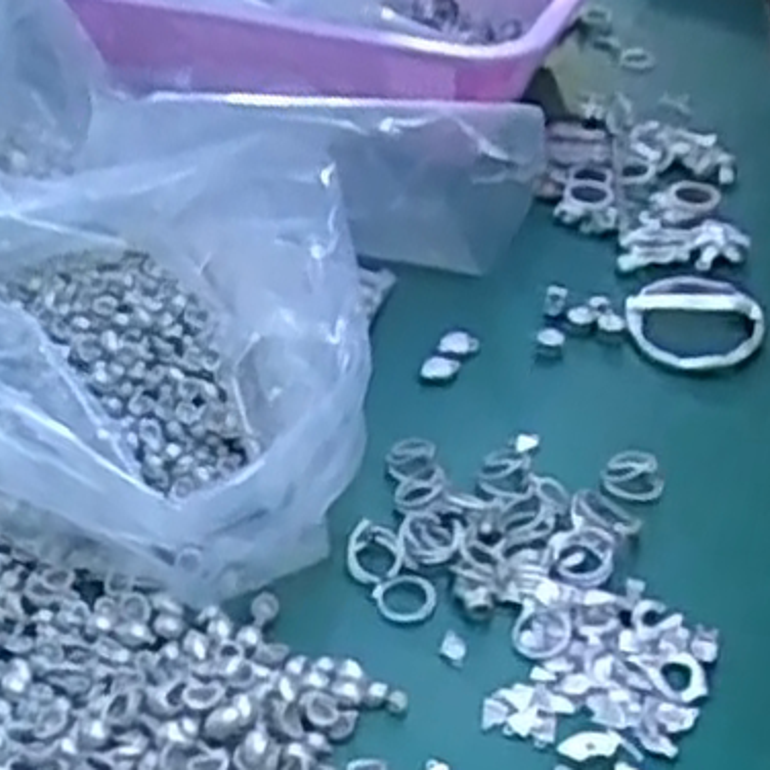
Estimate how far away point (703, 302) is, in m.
0.596
